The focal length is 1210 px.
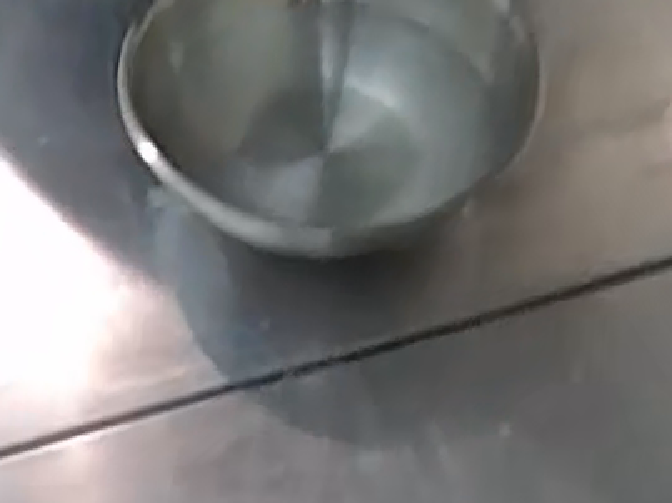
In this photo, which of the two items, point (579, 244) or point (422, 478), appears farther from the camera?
point (579, 244)

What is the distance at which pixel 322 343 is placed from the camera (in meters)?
0.583

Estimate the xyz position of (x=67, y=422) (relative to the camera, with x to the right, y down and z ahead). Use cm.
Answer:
(-12.5, 8.0, 55.4)

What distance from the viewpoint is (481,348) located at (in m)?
0.592

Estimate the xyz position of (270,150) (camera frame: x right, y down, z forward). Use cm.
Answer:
(-3.4, -5.1, 62.4)

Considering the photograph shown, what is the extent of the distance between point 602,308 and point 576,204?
0.059 meters

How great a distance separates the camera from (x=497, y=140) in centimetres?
59.5

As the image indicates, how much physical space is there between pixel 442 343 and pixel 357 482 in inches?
3.42

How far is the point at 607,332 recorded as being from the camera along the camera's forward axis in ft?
1.984

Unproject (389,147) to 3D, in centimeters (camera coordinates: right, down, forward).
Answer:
(2.5, -5.1, 61.4)

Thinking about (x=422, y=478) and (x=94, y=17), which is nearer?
(x=422, y=478)

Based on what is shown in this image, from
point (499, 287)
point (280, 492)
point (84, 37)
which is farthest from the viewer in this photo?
point (84, 37)

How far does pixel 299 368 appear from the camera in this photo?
1.890ft

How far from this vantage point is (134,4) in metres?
0.698

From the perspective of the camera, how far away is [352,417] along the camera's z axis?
56.2 cm

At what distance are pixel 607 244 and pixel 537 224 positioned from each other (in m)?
0.036

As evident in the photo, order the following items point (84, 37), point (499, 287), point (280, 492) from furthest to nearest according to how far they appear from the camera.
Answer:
point (84, 37) → point (499, 287) → point (280, 492)

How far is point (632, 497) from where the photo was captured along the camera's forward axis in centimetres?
54.8

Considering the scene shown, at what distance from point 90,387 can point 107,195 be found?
109 millimetres

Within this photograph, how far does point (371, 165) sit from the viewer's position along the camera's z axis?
0.615 m

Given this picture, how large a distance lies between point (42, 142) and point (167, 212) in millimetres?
79

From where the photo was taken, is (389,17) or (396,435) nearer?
(396,435)

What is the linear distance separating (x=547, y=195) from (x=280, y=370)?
0.170 m
